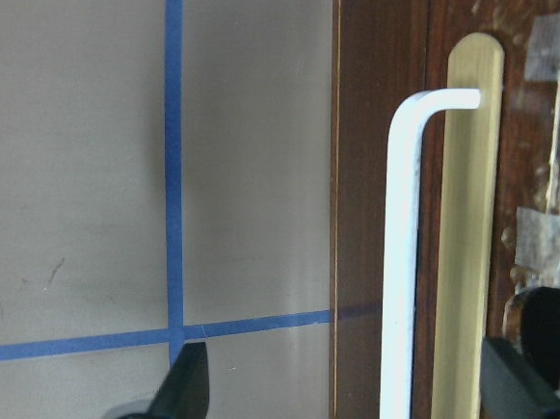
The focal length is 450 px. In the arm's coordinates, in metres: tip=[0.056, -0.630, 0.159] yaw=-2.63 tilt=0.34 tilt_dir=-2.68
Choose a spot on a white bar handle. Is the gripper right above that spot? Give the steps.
White bar handle: pixel (400, 264)
Where the gripper would land: (249, 245)
Error right in the picture ≈ 0.027 m
Error up in the picture ≈ 0.027 m, after correcting for the viewing angle (in raw pixels, the point is below the landing spot)
Picture right, in the arm's axes = (cos(yaw), sin(yaw)) = (cos(-2.63), sin(-2.63)) = (-0.872, -0.490)
Picture up, in the arm's axes = (-sin(yaw), cos(yaw)) = (0.490, -0.872)
Move = error right × picture right + error up × picture up = 0.027 × (-0.872, -0.490) + 0.027 × (0.490, -0.872) = (-0.010, -0.037) m
Target = tip + move = (0.056, -0.630) + (-0.010, -0.037) = (0.046, -0.667) m
Distance to move = √((-0.010)² + (-0.037)²) = 0.038 m
Lined up (within 0.02 m)? 0.038 ≥ 0.02, so no
